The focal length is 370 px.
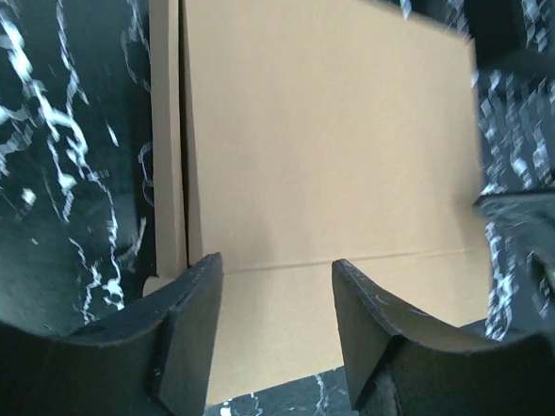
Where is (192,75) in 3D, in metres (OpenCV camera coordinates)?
(-0.041, -0.064, 0.180)

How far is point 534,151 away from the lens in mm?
476

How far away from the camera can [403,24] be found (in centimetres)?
26.6

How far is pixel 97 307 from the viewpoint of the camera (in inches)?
8.73

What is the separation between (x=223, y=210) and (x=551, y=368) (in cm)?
15.5

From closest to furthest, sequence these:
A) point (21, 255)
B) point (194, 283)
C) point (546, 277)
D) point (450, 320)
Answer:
1. point (194, 283)
2. point (21, 255)
3. point (450, 320)
4. point (546, 277)

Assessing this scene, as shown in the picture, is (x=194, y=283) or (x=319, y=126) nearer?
(x=194, y=283)

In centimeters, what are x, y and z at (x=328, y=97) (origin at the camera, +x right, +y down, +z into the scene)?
(3.1, -6.7, 22.4)

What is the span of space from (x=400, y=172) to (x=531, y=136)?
34.5 cm

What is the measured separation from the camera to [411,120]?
26.1 centimetres

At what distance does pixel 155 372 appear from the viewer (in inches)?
2.94

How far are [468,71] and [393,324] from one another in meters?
0.299

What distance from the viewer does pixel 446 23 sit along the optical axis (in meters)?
0.402

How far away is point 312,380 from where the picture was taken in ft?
0.957

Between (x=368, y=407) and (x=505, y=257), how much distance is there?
433 millimetres

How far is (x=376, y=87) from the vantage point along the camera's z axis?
245 millimetres

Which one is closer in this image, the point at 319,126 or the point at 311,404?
the point at 319,126
